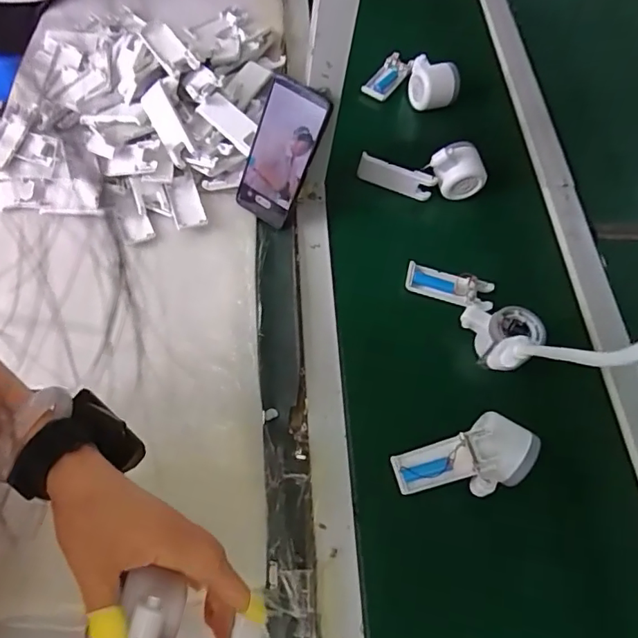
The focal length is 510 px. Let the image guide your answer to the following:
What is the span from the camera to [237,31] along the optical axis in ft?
2.570

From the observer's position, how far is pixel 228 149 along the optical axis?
642mm

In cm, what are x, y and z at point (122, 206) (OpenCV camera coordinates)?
(-25.5, -14.3, 62.9)

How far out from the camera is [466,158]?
0.689m

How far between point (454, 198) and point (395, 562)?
550 millimetres

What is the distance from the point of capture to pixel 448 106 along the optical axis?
0.796 m

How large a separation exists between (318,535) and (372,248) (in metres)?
0.417

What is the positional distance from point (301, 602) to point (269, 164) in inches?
18.48

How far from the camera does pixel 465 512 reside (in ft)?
2.689

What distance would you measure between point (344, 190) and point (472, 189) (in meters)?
0.169

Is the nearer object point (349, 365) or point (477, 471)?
point (477, 471)

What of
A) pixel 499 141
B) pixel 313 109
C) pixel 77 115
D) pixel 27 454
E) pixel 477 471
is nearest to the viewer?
pixel 27 454

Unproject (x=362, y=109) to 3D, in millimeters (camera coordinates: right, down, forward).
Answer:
(58, -318, 806)

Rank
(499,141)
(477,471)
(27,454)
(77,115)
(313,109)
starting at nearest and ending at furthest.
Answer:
(27,454) < (477,471) < (313,109) < (77,115) < (499,141)

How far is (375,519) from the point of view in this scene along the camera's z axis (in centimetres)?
82.4

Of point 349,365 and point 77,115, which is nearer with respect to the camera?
point 77,115

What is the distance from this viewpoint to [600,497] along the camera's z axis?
2.520ft

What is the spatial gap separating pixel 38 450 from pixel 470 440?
15.20 inches

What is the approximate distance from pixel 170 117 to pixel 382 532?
680 millimetres

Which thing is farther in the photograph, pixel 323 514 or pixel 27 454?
pixel 323 514

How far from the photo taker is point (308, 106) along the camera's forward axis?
56.8cm

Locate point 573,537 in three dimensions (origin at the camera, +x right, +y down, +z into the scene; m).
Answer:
(0.356, 0.314, 0.779)

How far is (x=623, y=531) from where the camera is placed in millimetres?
757
